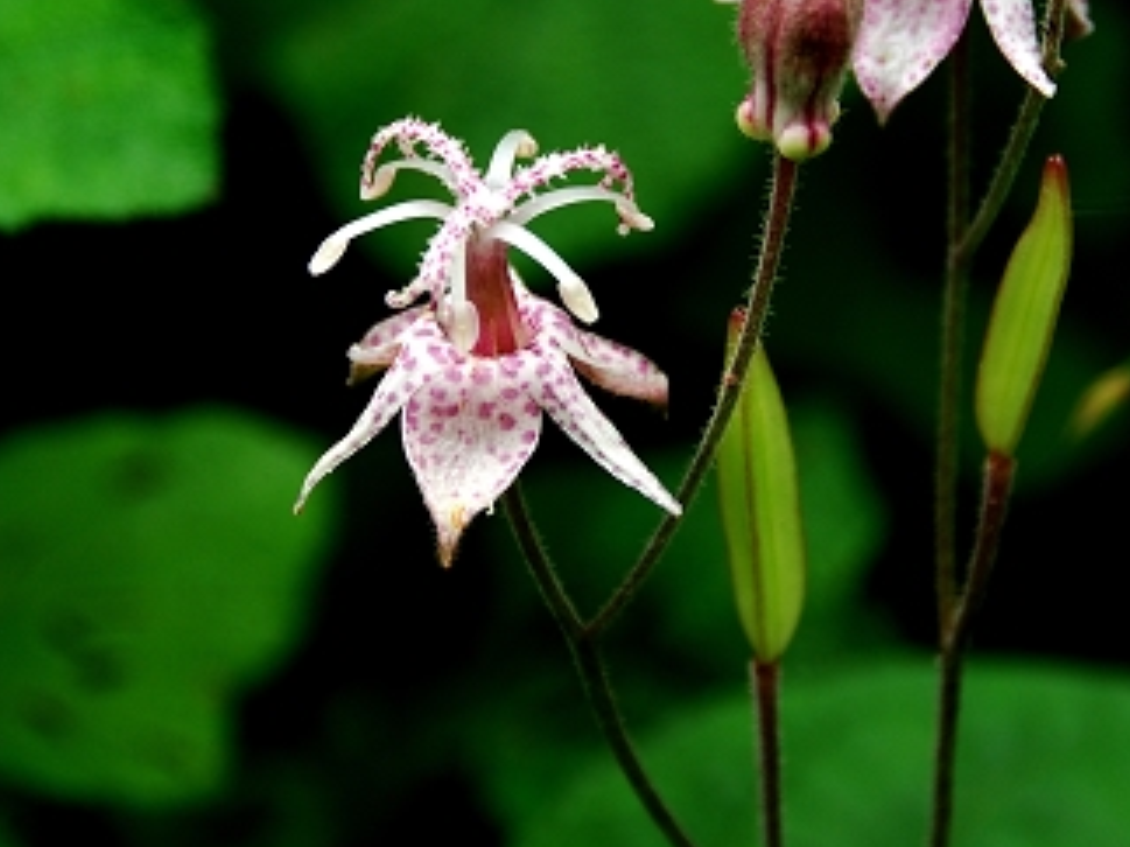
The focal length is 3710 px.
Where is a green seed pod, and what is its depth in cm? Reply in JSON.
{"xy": [760, 512], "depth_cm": 27.4}
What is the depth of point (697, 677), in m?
0.437
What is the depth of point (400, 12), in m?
0.436
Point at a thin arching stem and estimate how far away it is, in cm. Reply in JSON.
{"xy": [718, 393], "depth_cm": 26.0}
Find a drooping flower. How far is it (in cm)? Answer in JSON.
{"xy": [488, 327], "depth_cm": 25.6}
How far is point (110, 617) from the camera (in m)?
0.400
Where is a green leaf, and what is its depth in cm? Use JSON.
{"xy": [1040, 796], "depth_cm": 37.7}
